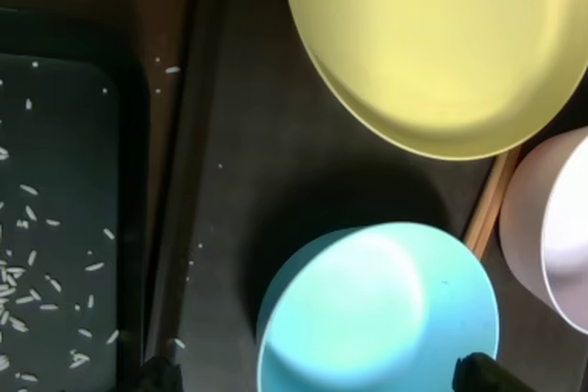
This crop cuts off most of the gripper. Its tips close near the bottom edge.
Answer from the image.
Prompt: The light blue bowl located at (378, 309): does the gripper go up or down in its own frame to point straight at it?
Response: To aim directly at the light blue bowl located at (378, 309), the end effector must shift, in its own frame, down.

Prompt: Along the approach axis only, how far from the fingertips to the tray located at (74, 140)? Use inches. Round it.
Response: 5 inches ahead.

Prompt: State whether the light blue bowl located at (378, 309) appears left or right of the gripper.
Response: Right, judging by the image.

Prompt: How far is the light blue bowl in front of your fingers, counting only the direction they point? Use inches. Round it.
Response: 6 inches ahead.

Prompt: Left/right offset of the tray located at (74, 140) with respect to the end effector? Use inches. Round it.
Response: Roughly 4 inches left for the tray located at (74, 140).

